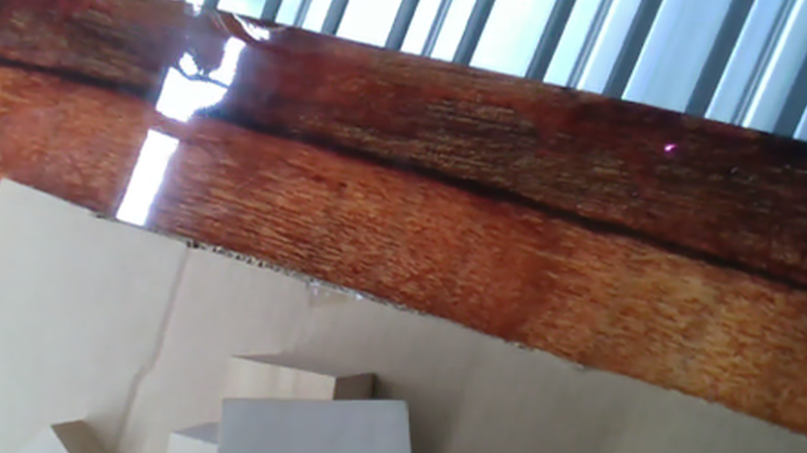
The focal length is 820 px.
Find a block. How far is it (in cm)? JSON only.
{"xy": [262, 377], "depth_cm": 40.3}
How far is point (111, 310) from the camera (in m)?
0.51
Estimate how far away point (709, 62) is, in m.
0.40
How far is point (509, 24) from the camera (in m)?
0.43
